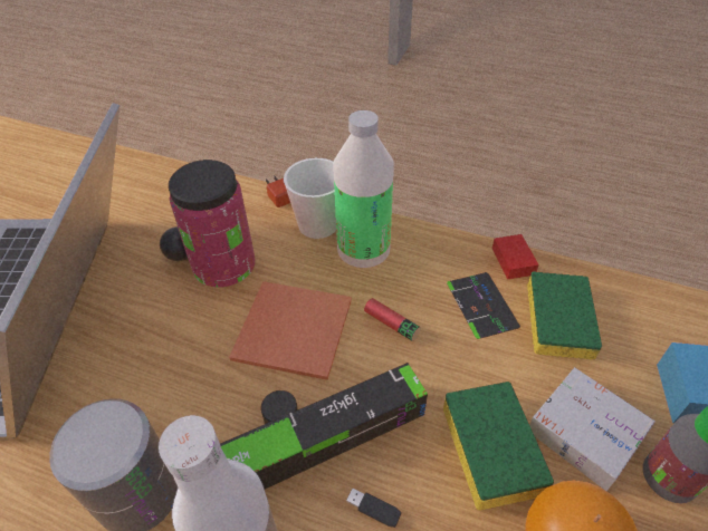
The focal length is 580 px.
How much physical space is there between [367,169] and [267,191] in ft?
0.739

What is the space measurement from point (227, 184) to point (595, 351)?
42.0cm

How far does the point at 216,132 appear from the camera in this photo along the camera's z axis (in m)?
2.517

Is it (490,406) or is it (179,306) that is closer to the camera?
(490,406)

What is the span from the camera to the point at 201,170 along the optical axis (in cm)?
61.5

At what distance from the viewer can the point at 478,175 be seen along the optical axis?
2.292 m

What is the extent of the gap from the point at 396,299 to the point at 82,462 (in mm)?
364

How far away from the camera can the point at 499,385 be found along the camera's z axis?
56.0 cm

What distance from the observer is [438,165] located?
2338 mm

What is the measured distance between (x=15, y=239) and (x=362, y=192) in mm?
456

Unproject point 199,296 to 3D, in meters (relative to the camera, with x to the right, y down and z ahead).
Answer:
(-0.182, 0.036, 0.678)

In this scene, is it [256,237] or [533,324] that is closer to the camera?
[533,324]

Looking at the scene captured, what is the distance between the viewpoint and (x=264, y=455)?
1.647ft

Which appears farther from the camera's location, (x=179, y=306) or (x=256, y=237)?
(x=256, y=237)

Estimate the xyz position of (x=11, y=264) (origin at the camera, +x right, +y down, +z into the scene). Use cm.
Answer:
(-41.5, -0.1, 69.8)

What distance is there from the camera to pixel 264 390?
59.3cm

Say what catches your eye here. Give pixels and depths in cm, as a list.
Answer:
- battery (392,319): 63.0 cm
- charger (277,192): 76.5 cm
- box (329,426): 51.9 cm

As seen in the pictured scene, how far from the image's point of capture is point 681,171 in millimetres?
2292
